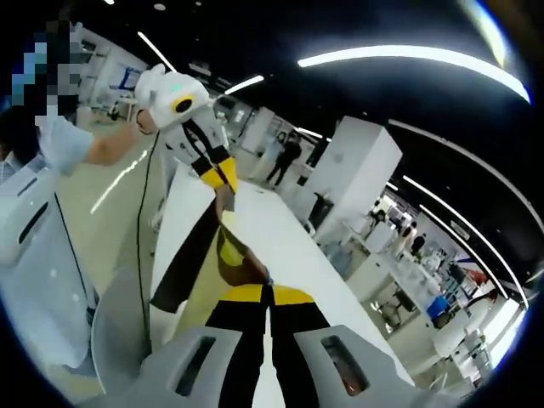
The spot at x=360, y=177 — depth? (Unit: feet) Reply in plain English. The spot at x=360, y=177 lies at roughly 9.1 feet from the camera.
Would you say the spot at x=325, y=141 or the spot at x=379, y=178 is farther from the camera? Reply in plain English. Seen from the camera, of the spot at x=325, y=141 and the spot at x=379, y=178 the further one is the spot at x=325, y=141.
Which is at less depth: the spot at x=352, y=260 or the spot at x=403, y=259? Reply in plain English. In the comparison between the spot at x=352, y=260 and the spot at x=403, y=259, the closer to the camera is the spot at x=352, y=260.
Give me the range from the camera to the spot at x=145, y=243. (Unit: feet) Reply in plain English. The distance from the camera to the spot at x=145, y=243 is 6.4 feet.
